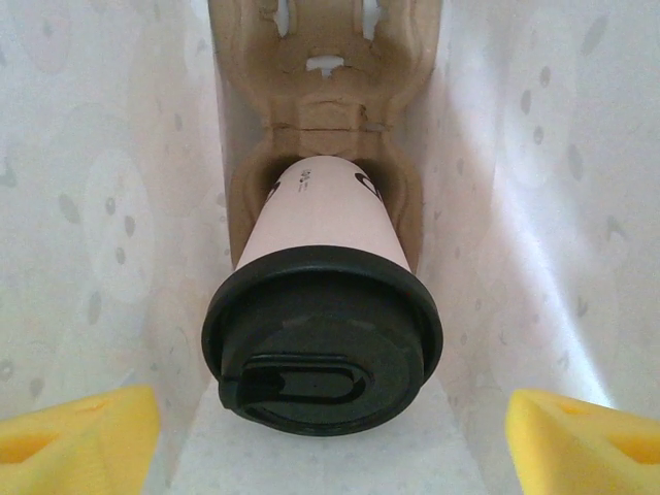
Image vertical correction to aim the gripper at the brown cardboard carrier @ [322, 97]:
up
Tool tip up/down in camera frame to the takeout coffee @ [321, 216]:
up
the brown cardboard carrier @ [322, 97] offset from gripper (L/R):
0.6 cm to the left
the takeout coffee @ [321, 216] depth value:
15.9 cm
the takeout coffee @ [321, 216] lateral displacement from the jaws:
0.5 cm to the left
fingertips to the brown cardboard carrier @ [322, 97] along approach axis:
16.3 cm
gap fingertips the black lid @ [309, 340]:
3.9 cm
